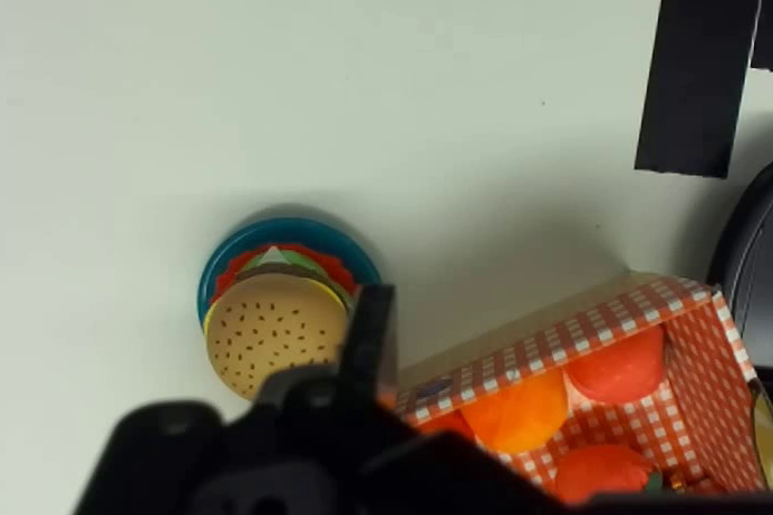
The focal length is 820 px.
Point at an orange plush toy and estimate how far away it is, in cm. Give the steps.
Location: (618, 372)
Edges: (579, 391), (663, 355)
Size in the image = sqrt((663 - 579)**2 + (391 - 355)**2) = 91 px
True size ~ 4.6 cm
Distance from the camera = focal length * true size / size in the image = 820 * 4.6 / 91 = 41.5 cm
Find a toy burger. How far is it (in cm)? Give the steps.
Location: (287, 269)
Edges: (204, 334), (367, 258)
Size in the image = sqrt((367 - 204)**2 + (334 - 258)**2) = 180 px
True size ~ 9.2 cm
Distance from the camera = focal length * true size / size in the image = 820 * 9.2 / 180 = 41.9 cm
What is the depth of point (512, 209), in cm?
44.2
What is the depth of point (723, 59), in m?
0.43
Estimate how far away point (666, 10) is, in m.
0.42
